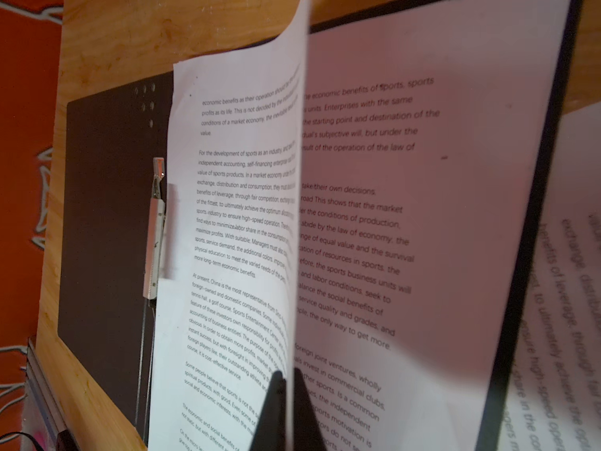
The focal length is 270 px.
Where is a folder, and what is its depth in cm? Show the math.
Pixel: (109, 207)
Endpoints: (99, 386), (121, 86)
Apparent size = √((121 − 99)² + (386 − 86)²) = 301 px
Actual size ≈ 31.1 cm
Depth = focal length × actual size ÷ apparent size = 270 × 31.1 ÷ 301 = 27.9 cm
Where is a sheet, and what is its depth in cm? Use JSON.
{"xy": [237, 247], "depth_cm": 18.0}
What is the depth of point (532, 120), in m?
0.10
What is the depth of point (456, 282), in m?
0.11
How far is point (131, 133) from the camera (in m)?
0.26
